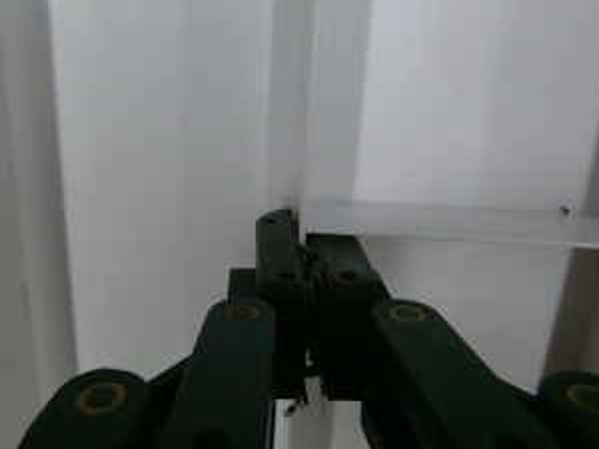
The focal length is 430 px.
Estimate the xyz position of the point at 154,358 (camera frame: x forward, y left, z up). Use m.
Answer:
(0.187, 0.064, -0.059)

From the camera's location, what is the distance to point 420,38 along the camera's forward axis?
157 mm

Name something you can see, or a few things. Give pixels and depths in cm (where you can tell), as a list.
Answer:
- white divider (480,226)
- white divided tray (160,136): 16.6 cm

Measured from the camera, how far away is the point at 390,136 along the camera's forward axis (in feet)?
0.552

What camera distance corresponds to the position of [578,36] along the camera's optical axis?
0.520 ft

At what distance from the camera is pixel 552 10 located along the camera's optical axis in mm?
156

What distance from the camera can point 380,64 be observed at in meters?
0.161

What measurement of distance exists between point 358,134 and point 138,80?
0.087 meters

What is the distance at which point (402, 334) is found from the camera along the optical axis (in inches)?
2.81

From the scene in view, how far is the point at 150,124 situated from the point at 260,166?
0.046 metres

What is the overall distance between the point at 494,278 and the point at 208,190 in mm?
120

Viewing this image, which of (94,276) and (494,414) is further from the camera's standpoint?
(94,276)

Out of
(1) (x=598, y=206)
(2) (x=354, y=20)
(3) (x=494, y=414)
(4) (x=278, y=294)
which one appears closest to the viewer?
(3) (x=494, y=414)

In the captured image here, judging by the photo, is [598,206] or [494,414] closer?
[494,414]

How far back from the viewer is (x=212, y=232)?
0.175 m

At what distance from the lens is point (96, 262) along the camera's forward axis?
17.7cm

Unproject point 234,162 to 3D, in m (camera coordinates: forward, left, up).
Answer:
(0.169, 0.026, 0.024)

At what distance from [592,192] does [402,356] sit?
0.486 ft
